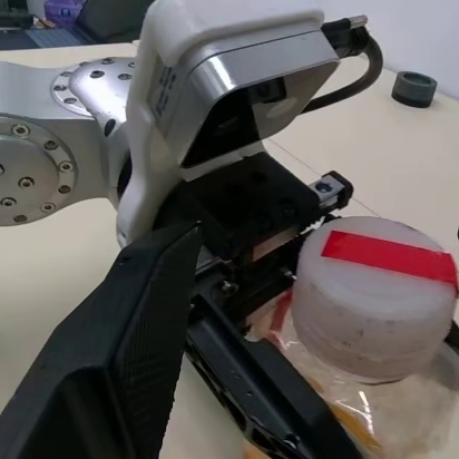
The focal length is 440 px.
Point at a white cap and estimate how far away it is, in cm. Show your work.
Position in the image: (373, 305)
Edge pixels: (298, 280), (451, 318)
Apparent size = sqrt((451 - 298)**2 + (318 - 280)**2) = 158 px
True size ~ 3.9 cm
Depth = focal length * true size / apparent size = 440 * 3.9 / 158 = 10.9 cm
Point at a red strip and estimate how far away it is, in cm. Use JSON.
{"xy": [430, 264], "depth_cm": 11.2}
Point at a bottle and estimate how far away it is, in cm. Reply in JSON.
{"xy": [361, 324], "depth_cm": 10.2}
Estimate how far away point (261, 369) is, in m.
0.111
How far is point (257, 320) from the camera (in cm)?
14.2
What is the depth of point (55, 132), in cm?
17.7
